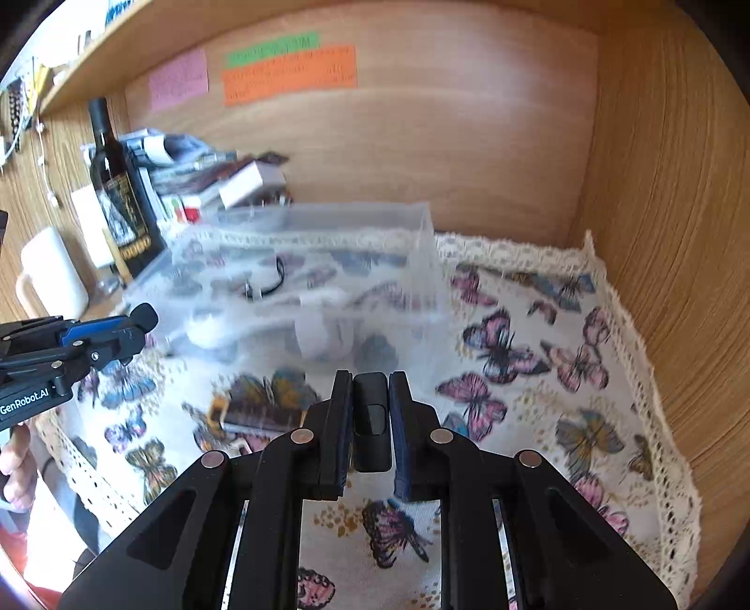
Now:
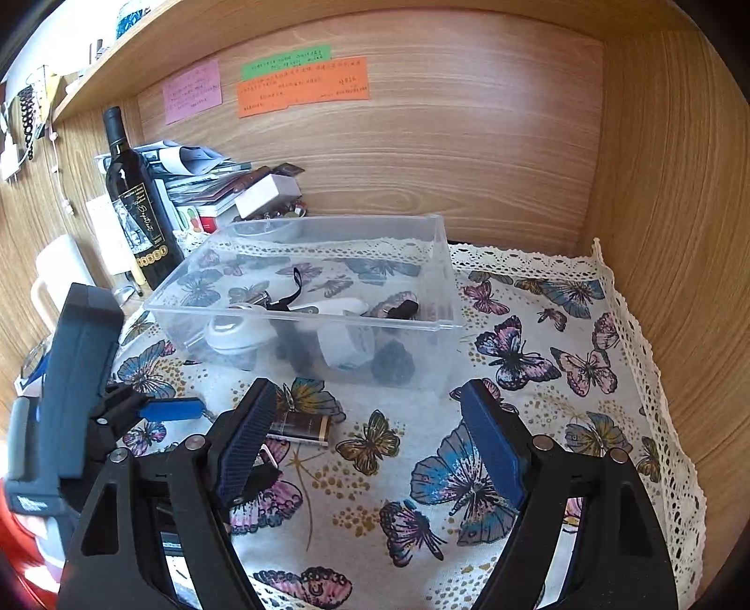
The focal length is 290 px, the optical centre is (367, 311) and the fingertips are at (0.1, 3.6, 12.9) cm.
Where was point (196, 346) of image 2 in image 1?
[176, 339]
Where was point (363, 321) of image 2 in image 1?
[345, 313]
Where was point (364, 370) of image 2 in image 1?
[346, 364]
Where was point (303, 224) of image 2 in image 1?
[287, 214]
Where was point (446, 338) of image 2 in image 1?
[431, 330]
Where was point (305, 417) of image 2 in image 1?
[284, 412]
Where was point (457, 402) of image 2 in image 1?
[443, 397]
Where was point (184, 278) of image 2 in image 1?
[167, 270]
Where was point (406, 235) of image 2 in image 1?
[392, 225]
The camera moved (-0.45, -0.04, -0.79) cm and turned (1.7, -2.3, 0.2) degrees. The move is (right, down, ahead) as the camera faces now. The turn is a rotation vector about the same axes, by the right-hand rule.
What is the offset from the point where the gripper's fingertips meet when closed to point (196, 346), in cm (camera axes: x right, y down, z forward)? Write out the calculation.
Same point in image 1: (176, 339)
Lens distortion: too large to triangulate
Estimated depth ≈ 22.4 cm
Right of the camera ≈ -15.2 cm
Down from the camera ≈ 3.1 cm
From the fingertips = (right, down, depth) − fingertips = (-15.2, 3.1, 22.4) − (0.1, 3.6, 12.9) = (-15.3, -0.5, 9.5) cm
Is that point where the fingertips would close? no
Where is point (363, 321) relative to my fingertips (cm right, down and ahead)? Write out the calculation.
Same point in image 1: (345, 313)
Lens distortion: small
Corrected for the turn = (345, 313) rotated by (-1.7, 2.3, -0.2) degrees = (357, 322)
Disparity in x = 357 − 363 = -6 px, too small to triangulate
Estimated depth ≈ 17.0 cm
Right of the camera = (x − centre x) × depth ÷ focal length = (363 − 367) × 17.0 ÷ 290 = -0.2 cm
Down from the camera = (y − centre y) × depth ÷ focal length = (321 − 311) × 17.0 ÷ 290 = 0.6 cm
From the fingertips = (right, down, depth) − fingertips = (-0.2, 0.6, 17.0) − (0.1, 3.6, 12.9) = (-0.3, -3.0, 4.1) cm
Is that point where the fingertips would close? no
